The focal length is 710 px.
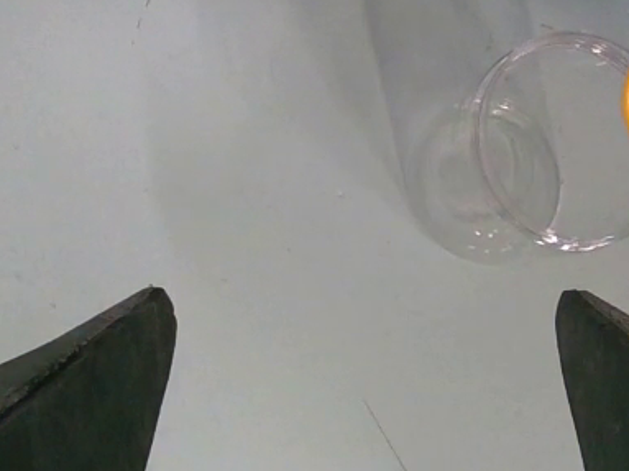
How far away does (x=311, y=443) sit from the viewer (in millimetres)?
328

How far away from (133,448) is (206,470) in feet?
0.665

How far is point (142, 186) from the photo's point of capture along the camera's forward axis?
329 mm

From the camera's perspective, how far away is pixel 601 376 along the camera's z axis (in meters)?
0.117

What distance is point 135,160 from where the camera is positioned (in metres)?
0.330

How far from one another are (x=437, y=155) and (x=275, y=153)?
8.1 cm

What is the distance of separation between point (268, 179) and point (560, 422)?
18.9cm

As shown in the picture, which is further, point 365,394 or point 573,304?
point 365,394

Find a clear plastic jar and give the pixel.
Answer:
[539,148]

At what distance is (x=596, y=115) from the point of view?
0.367 metres

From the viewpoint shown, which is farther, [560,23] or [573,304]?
[560,23]

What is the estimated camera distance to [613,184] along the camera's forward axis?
364 millimetres

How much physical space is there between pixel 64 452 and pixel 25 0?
28.5 cm

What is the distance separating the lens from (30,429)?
3.60 inches

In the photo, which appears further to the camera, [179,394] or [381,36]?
[381,36]

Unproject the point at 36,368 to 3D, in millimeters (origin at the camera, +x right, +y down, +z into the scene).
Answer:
(-39, 19, 103)

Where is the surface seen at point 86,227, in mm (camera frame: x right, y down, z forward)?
(-101, -4, 324)

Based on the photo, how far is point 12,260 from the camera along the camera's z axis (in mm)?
318
